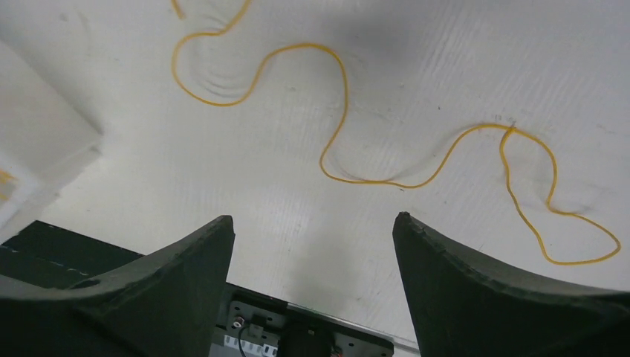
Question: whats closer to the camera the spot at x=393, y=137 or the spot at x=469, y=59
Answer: spot at x=469, y=59

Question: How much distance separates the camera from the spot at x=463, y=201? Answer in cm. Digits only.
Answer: 25

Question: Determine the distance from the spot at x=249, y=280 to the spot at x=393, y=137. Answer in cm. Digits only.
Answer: 22

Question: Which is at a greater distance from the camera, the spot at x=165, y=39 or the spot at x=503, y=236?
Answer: spot at x=503, y=236

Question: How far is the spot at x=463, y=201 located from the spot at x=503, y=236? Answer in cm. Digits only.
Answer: 5

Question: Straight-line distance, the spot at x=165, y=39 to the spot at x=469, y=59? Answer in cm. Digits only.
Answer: 21

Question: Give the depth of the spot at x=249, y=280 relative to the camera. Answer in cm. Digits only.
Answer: 35

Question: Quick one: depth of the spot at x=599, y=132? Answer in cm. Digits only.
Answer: 21

